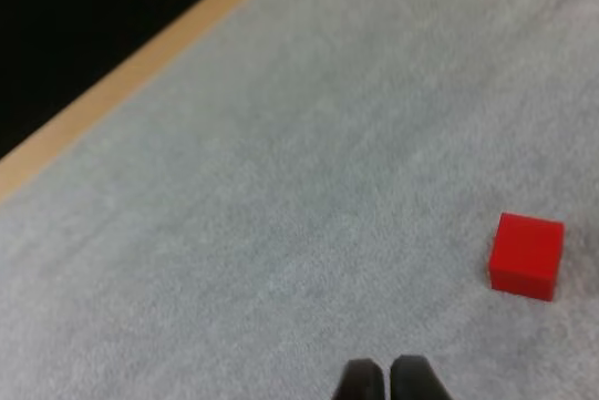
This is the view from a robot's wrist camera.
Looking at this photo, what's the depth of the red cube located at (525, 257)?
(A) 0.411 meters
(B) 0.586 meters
(A)
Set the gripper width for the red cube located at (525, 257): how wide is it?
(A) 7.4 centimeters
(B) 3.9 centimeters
(B)
